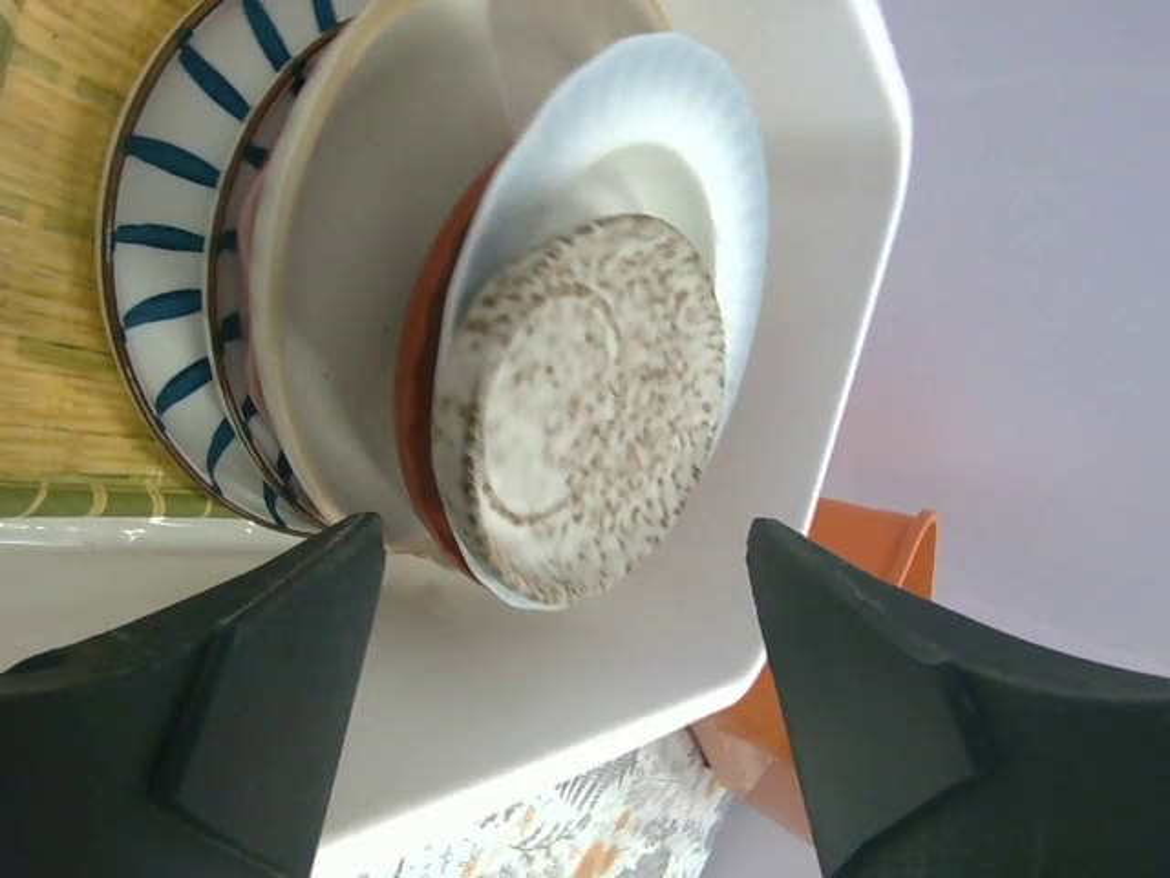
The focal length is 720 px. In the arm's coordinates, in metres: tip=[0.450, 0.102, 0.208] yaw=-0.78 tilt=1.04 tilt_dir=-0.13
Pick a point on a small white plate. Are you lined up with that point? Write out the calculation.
Small white plate: at (212, 72)
Spot straight below the gripper: (301, 445)
Gap right in the image ≈ 0.005 m (measured in the arm's xy plane; from this camera angle, the point appears left of the landing spot)
Gap up in the image ≈ 0.098 m
Image right, in the arm's axes = (cos(yaw), sin(yaw)) = (cos(-0.78), sin(-0.78)) = (0.711, -0.703)
Image up, in the arm's axes = (-sin(yaw), cos(yaw)) = (0.703, 0.711)
Move = gap right × image right + gap up × image up = 0.005 × (0.711, -0.703) + 0.098 × (0.703, 0.711) = (0.072, 0.066) m
Target = tip + move = (0.450, 0.102) + (0.072, 0.066) = (0.522, 0.168) m
Length of the move = √(0.072² + 0.066²) = 0.098 m
Lined up (within 0.02 m)? 0.098 ≥ 0.02, so no
